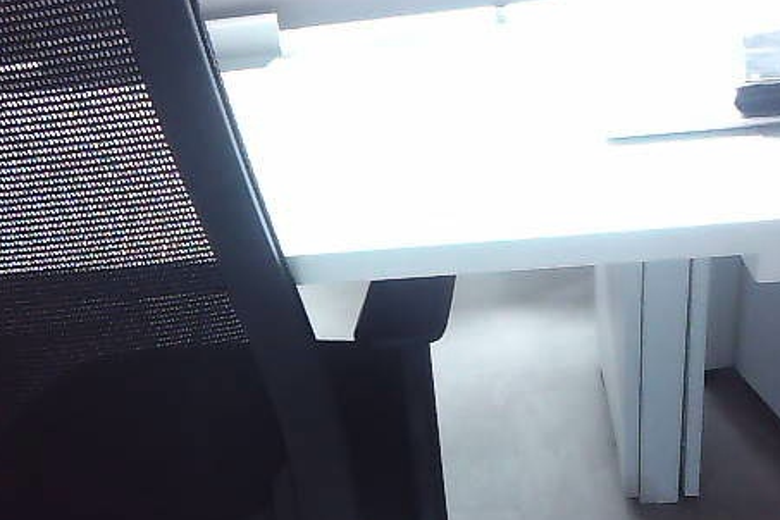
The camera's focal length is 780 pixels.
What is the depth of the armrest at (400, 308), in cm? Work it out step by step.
Actual size: about 7.8 cm
Endpoints: (363, 308), (449, 310)
Apparent size = sqrt((449 - 363)^2 + (310 - 308)^2) = 86 px
Distance = focal length * actual size / apparent size = 780 * 7.8 / 86 = 70.7 cm
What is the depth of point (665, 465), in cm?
127.3
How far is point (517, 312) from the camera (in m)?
1.832
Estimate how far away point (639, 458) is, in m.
1.273
